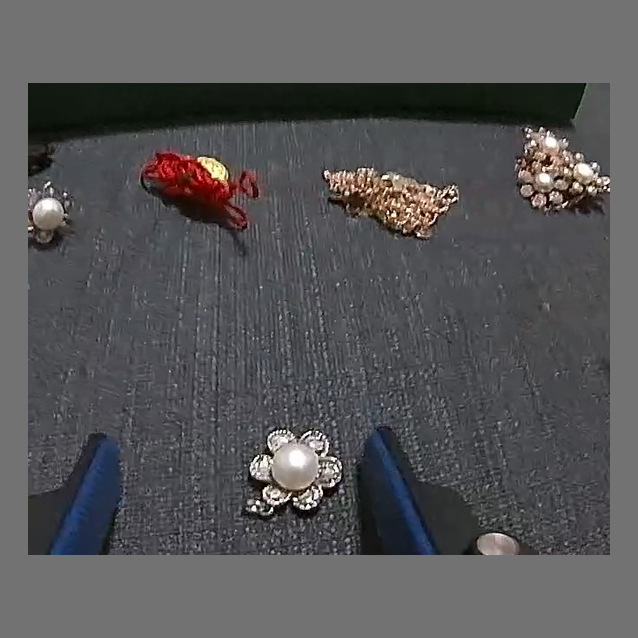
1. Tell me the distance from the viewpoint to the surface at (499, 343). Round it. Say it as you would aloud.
sixteen centimetres
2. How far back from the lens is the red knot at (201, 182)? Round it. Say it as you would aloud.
seventeen centimetres
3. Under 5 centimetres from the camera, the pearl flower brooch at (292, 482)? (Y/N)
N
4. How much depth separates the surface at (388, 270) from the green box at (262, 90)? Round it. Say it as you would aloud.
five centimetres
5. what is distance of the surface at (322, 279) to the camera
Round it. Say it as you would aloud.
seventeen centimetres
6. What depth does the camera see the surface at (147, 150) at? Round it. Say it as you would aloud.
twenty centimetres
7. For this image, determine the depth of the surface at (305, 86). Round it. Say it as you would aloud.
twenty-two centimetres
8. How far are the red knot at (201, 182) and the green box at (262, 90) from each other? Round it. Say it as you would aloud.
seven centimetres
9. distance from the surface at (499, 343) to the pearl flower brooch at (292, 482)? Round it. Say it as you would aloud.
eight centimetres
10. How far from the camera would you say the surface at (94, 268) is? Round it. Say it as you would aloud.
sixteen centimetres
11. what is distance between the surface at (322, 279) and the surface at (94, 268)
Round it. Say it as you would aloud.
seven centimetres
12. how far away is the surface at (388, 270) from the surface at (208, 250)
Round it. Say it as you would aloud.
six centimetres
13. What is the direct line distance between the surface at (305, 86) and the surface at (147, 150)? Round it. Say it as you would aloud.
eight centimetres
